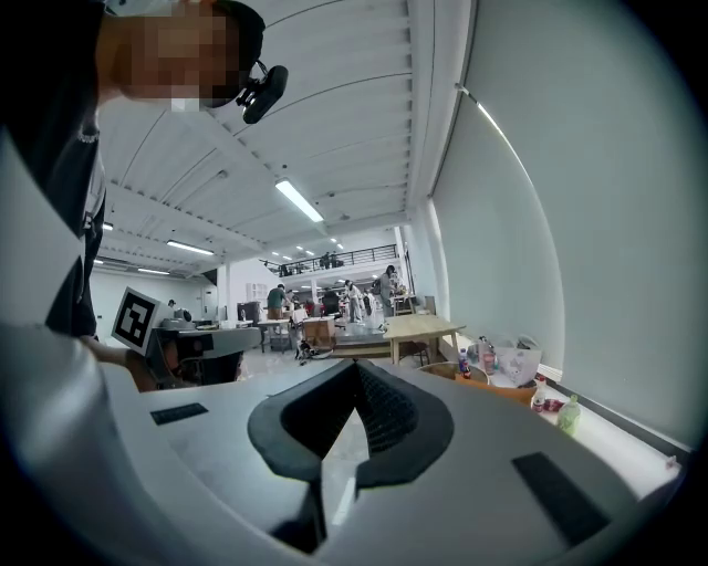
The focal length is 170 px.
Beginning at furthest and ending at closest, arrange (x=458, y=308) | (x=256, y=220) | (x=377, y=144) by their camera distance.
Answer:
(x=256, y=220) → (x=458, y=308) → (x=377, y=144)

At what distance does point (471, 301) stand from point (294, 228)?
3.639 metres

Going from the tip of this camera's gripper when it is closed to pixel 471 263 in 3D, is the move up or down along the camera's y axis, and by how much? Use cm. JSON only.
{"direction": "up", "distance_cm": 18.0}

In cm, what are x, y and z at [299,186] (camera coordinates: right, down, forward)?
(-85.3, -136.4, 229.2)

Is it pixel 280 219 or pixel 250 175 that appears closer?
pixel 250 175

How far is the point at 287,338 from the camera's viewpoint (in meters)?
3.935

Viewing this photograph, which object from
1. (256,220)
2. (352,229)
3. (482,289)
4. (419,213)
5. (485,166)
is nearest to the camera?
(485,166)

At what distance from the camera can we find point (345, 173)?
2.170 meters

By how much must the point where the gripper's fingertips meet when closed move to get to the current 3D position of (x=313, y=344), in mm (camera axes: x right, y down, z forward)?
(-921, 1453, 3390)

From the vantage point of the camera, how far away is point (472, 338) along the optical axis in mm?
1602

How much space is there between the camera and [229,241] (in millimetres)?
3628

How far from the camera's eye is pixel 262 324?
3.727 meters

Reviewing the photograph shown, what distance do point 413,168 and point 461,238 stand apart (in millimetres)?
1172

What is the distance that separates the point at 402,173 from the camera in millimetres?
2275

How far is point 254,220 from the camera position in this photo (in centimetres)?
299.9

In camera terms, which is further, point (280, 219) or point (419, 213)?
point (280, 219)

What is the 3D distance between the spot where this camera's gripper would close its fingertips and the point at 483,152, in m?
1.556

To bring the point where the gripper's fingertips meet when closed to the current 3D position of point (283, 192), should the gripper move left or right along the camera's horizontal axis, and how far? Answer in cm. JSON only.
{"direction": "left", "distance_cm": 89.7}

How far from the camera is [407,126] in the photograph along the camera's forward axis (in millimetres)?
1460

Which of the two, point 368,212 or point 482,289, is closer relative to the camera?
point 482,289

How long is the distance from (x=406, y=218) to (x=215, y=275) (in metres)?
6.022

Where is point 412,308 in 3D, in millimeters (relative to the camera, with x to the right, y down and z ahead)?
(1205, 699, 3447)

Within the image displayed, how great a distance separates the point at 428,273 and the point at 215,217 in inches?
158.76

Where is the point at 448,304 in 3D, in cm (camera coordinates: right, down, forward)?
(132.1, 40.3, 219.3)

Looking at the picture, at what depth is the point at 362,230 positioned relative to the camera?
3.703 meters

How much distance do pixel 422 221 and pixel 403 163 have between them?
3.087ft

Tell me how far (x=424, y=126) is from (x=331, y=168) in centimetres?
127.2
